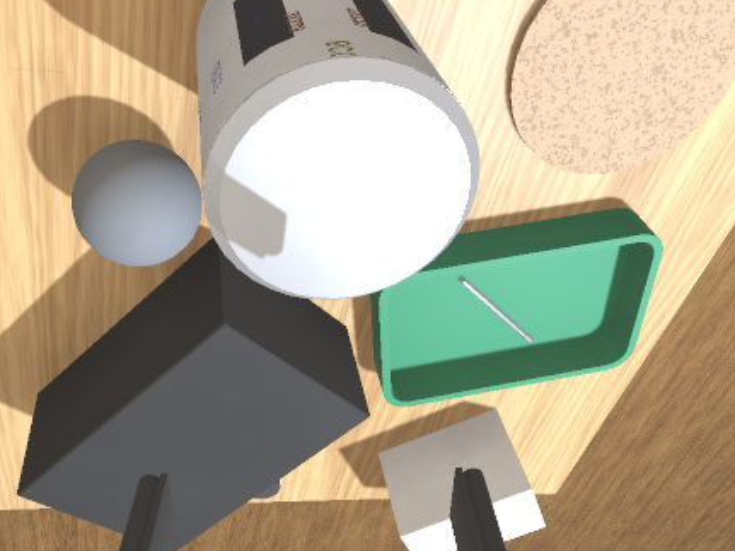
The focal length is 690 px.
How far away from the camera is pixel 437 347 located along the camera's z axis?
38.2 centimetres

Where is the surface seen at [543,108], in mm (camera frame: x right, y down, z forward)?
(74, -71, 300)

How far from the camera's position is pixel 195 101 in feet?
0.883

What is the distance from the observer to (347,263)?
0.193 m

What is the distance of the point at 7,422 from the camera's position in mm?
356

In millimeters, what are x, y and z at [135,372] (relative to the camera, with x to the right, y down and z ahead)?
(-98, 41, 289)

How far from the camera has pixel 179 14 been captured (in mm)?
248

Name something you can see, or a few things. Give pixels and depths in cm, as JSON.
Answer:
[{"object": "block", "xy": [430, 485], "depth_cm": 41.0}, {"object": "can", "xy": [324, 130], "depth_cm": 16.6}, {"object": "tray", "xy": [538, 297], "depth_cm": 37.4}, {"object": "coaster", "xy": [630, 50], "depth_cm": 29.1}, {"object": "box", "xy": [193, 401], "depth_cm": 28.6}, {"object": "ball", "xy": [137, 203], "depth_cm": 24.1}]

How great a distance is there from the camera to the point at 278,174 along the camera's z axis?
171 mm

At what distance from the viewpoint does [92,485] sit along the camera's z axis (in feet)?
1.006

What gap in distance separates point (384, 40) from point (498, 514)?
30.5 cm

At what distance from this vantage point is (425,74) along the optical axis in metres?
0.168
